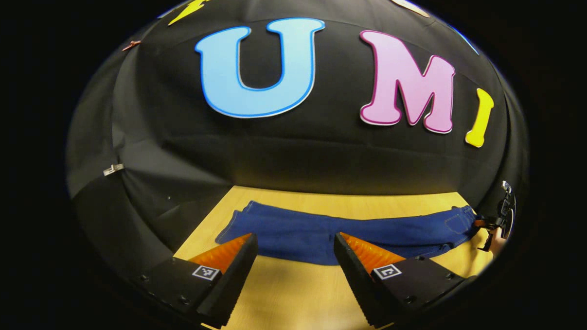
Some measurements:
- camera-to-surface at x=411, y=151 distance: 13.8 inches
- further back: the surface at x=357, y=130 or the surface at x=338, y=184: the surface at x=338, y=184
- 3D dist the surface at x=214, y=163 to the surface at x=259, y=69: 14.9 inches
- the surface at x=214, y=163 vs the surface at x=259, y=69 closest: the surface at x=259, y=69
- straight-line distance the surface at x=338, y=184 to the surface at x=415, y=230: 12.6 inches
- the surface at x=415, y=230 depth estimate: 12.8 inches
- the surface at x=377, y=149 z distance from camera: 14.4 inches
